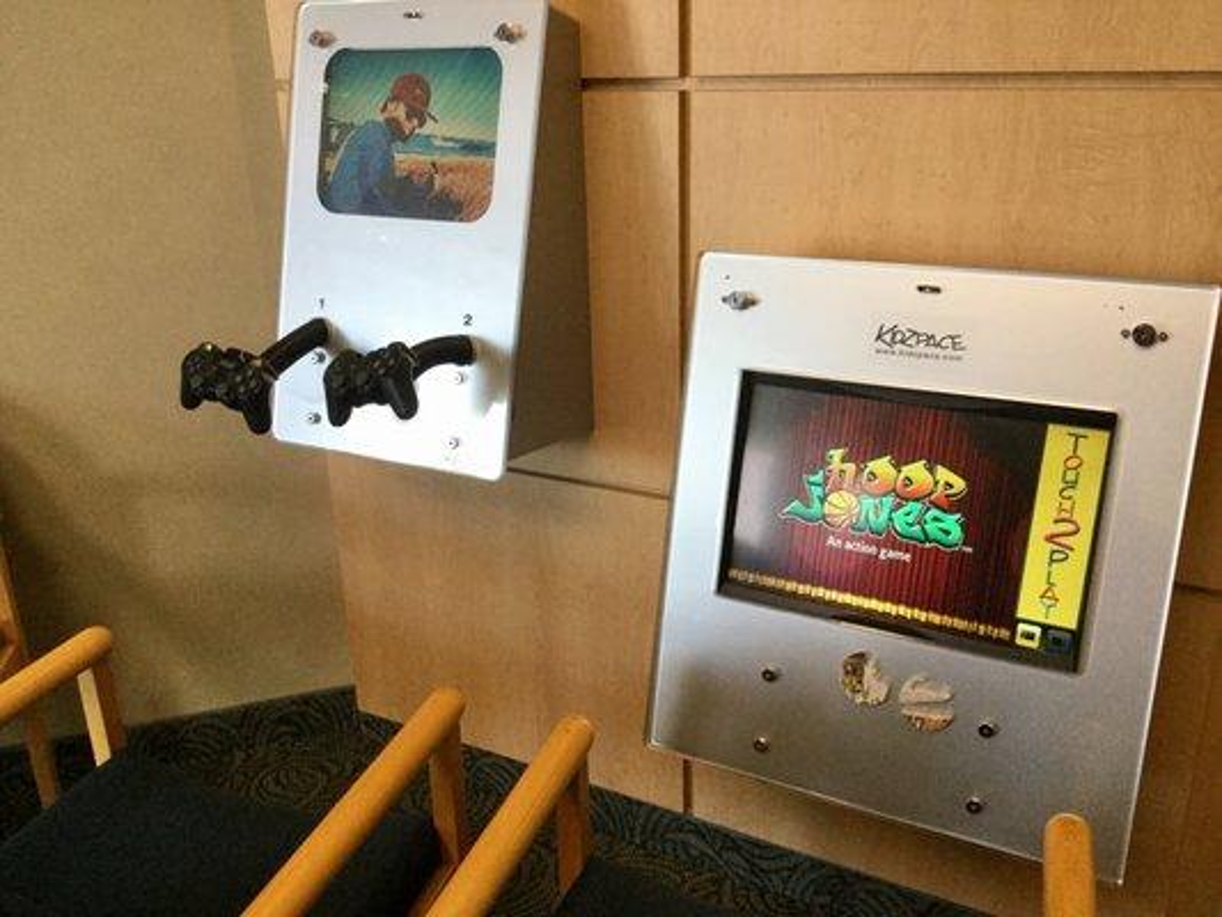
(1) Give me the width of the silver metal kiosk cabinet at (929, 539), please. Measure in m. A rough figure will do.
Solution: 0.61 m
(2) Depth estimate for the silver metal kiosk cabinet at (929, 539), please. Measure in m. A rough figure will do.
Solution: 1.97 m
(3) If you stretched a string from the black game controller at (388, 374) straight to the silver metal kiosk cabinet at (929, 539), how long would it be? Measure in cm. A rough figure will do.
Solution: 69 cm
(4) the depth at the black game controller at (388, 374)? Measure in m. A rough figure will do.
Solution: 1.99 m
